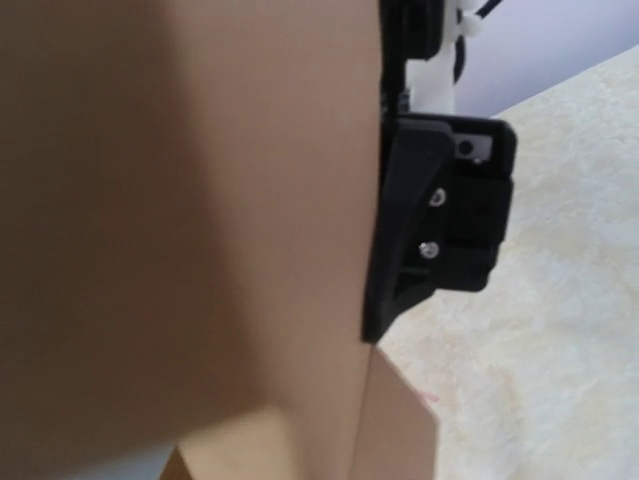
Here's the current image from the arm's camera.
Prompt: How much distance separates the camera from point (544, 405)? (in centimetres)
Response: 36.5

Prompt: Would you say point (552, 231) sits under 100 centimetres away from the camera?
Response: yes

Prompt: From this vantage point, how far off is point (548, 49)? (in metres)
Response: 0.715

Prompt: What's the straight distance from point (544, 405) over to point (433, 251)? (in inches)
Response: 9.9

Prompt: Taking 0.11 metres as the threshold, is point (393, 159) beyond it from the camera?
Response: yes

